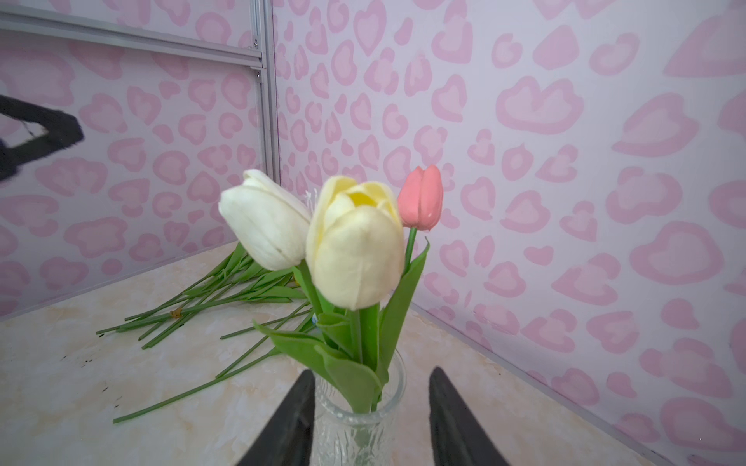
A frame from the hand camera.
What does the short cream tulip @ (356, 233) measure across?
Around 0.03 meters
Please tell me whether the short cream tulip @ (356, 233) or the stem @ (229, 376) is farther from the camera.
The stem
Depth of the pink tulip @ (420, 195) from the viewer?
Around 0.18 meters
